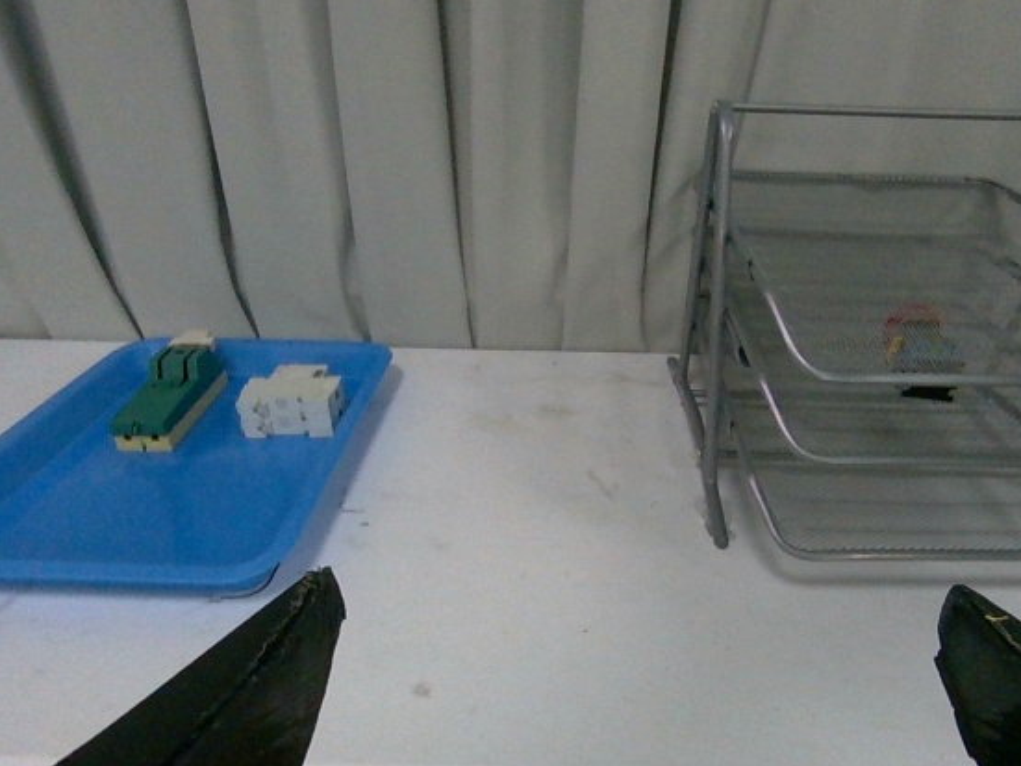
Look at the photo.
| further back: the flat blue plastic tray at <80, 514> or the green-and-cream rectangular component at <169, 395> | green-and-cream rectangular component |
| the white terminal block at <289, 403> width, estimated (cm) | 8.4 |
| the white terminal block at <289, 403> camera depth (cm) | 59.3 |
